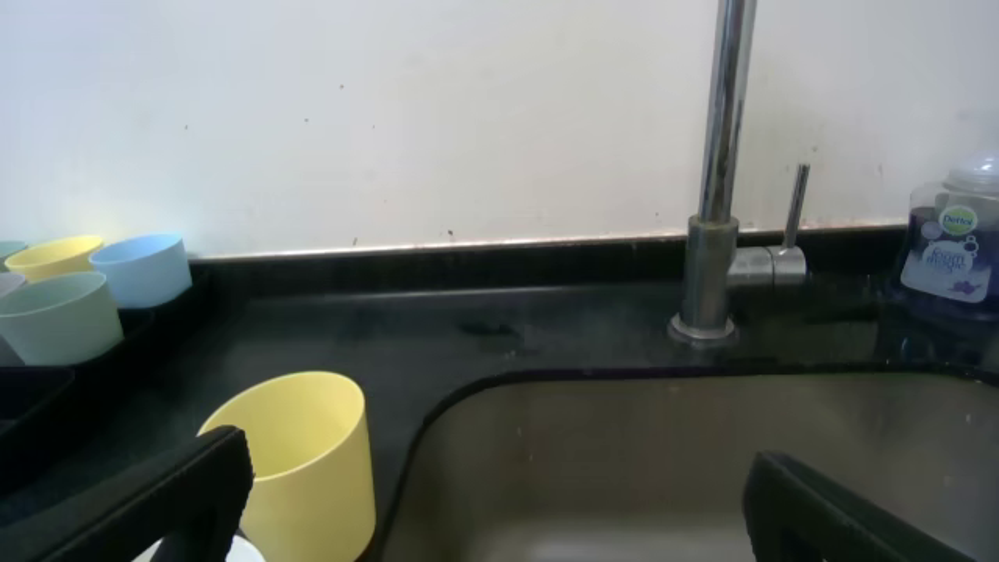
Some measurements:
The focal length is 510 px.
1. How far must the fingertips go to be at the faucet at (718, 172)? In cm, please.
33.5 centimeters
